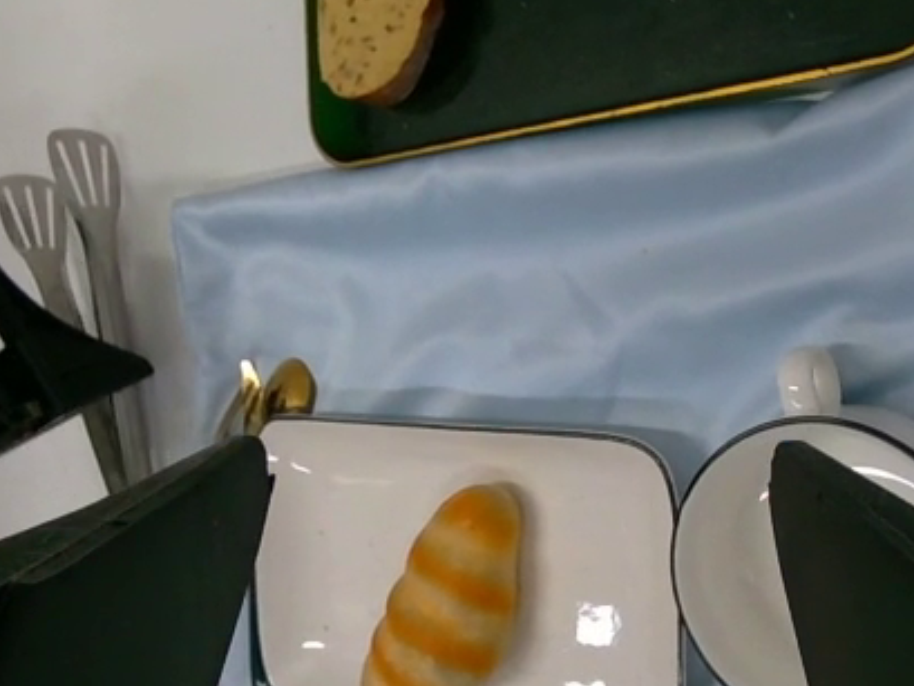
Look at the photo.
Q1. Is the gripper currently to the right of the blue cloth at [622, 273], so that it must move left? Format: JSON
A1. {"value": false}

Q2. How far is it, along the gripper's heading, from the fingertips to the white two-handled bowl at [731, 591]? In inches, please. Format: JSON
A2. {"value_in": 2.2}

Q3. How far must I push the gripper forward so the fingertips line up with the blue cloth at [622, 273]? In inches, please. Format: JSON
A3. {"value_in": 6.9}

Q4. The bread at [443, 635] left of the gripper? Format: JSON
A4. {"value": true}

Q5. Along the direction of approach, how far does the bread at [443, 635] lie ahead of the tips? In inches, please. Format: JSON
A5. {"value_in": 2.6}

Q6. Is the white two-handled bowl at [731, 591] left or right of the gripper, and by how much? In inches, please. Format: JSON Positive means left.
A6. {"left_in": -2.8}

